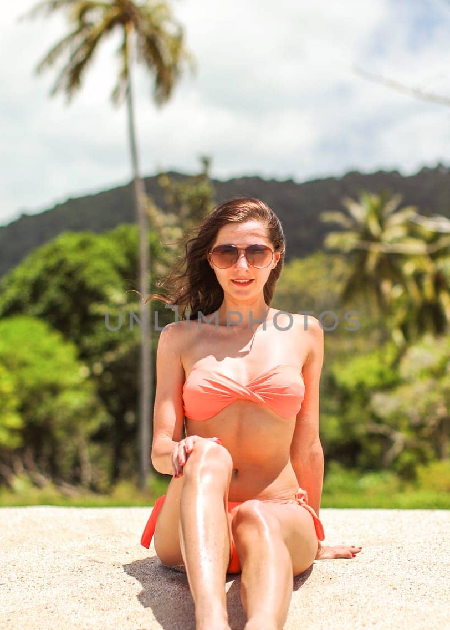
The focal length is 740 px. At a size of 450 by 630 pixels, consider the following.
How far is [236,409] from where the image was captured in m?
3.31

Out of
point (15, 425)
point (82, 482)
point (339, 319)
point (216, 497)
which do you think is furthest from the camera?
point (339, 319)

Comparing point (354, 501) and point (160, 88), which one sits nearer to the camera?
point (354, 501)

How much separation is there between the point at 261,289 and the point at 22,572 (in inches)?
75.6

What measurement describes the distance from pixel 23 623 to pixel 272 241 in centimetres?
202

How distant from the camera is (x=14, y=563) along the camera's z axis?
4.03 meters

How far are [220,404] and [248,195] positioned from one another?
112 centimetres

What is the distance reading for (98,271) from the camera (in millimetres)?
30310

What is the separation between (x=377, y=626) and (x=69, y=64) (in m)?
17.0

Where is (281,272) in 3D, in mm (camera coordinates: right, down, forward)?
(310, -235, 4104)

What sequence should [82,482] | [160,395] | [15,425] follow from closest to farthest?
[160,395], [15,425], [82,482]

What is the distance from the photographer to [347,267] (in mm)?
35407

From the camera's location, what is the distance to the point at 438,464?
23246 mm

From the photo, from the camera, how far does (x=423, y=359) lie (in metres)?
25.7

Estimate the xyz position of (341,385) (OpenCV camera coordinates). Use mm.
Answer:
(4965, 2997, 31641)

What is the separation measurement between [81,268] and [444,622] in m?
28.9

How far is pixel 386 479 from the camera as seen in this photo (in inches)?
1042

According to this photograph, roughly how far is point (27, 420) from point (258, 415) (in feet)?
80.9

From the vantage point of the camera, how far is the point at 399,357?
3040 centimetres

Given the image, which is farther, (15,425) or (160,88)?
(15,425)

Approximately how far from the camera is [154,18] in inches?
711

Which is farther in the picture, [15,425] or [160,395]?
[15,425]

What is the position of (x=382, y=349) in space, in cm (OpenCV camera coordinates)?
(700, 156, 3310)
